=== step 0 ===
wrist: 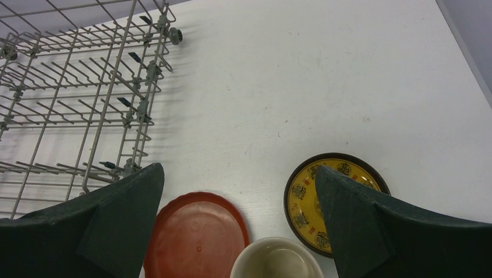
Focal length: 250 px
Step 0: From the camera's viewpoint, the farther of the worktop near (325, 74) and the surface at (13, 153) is the surface at (13, 153).
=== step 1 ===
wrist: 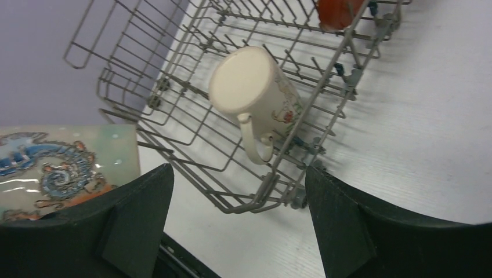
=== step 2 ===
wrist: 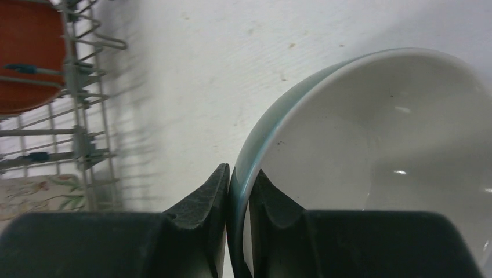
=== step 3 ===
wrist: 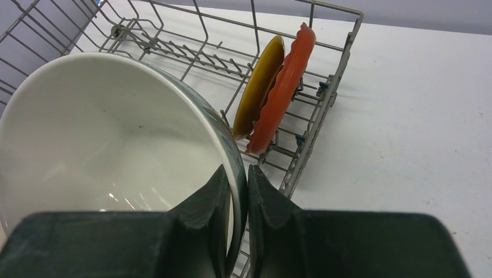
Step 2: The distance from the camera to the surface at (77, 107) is 26 cm.
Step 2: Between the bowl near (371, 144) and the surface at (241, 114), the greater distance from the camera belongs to the surface at (241, 114).
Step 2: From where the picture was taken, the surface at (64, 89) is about 29 cm away.
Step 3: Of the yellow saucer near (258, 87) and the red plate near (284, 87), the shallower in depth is the red plate.
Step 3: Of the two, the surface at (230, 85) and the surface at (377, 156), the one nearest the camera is the surface at (377, 156).
